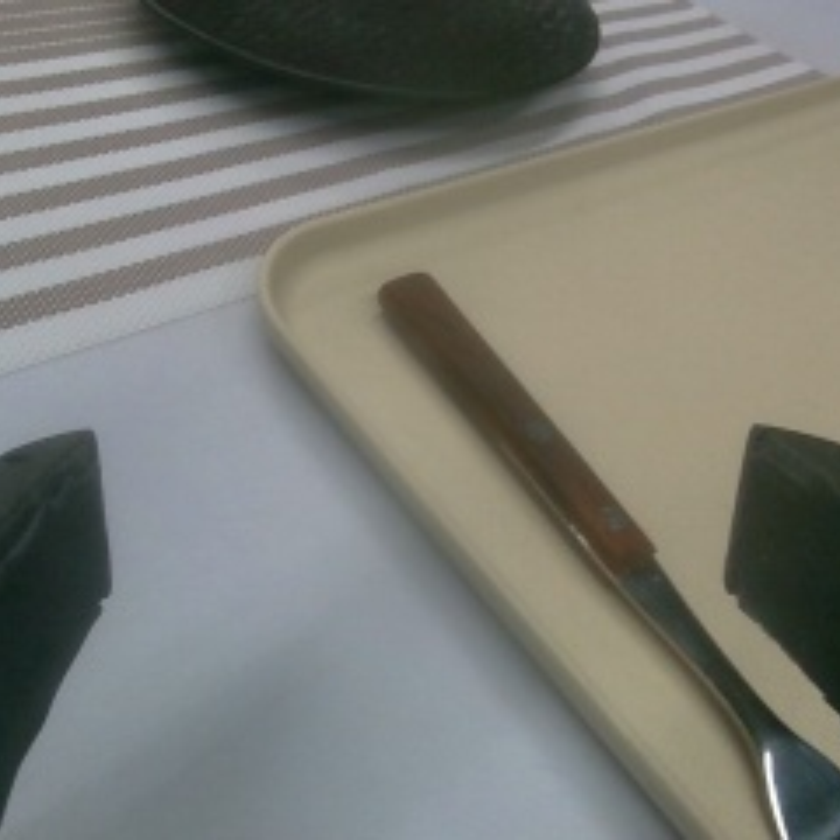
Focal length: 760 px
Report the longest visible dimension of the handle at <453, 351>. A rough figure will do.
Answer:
10 centimeters
